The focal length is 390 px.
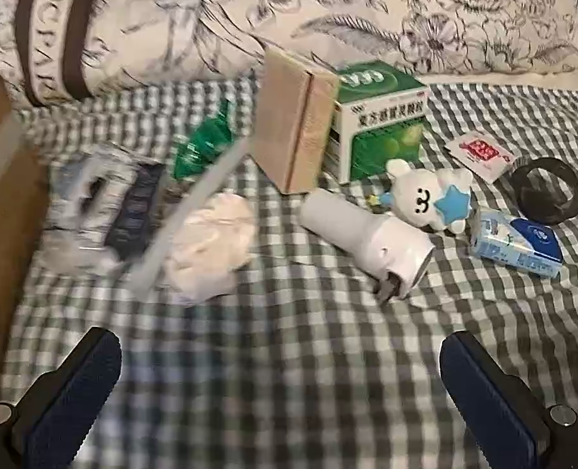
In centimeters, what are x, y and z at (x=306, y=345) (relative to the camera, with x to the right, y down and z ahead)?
(1.0, 6.7, 22.8)

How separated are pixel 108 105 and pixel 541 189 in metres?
0.49

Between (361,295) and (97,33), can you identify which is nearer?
(361,295)

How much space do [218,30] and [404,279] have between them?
0.35m

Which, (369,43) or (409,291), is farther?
(369,43)

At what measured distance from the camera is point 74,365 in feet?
0.27

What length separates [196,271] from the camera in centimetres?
24.1

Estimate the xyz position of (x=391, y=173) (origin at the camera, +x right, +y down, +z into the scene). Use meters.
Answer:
(0.078, -0.046, 0.288)

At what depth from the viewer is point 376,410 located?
0.20m

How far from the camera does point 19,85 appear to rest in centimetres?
41.4

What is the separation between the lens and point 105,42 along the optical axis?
1.303ft

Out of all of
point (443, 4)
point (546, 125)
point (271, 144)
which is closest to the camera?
point (271, 144)

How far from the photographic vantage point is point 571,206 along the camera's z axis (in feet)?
0.91

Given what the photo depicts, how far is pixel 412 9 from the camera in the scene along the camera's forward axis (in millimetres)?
425

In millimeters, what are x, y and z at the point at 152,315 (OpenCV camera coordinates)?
(-90, 54, 244)

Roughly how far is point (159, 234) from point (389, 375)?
0.597 ft

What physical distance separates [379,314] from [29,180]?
298mm

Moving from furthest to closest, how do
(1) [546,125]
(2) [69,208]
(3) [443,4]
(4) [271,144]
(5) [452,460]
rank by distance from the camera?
(3) [443,4], (1) [546,125], (4) [271,144], (2) [69,208], (5) [452,460]

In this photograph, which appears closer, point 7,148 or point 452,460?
point 452,460

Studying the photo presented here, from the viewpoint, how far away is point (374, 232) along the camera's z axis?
0.25 metres

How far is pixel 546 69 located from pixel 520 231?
41.0 centimetres

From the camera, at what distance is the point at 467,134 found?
373 millimetres

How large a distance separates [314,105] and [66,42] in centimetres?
35.5
